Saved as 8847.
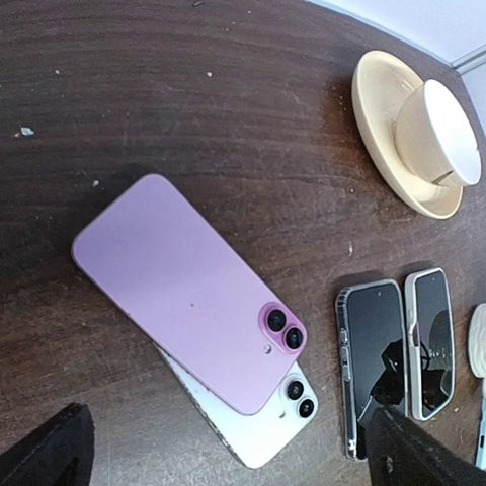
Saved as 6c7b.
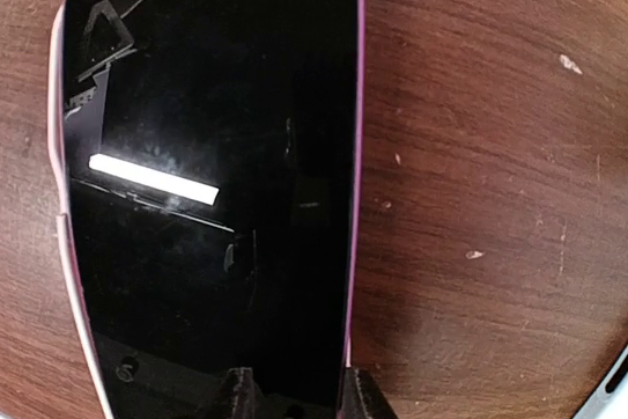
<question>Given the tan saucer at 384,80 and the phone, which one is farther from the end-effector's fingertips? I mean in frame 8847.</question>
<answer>The tan saucer</answer>
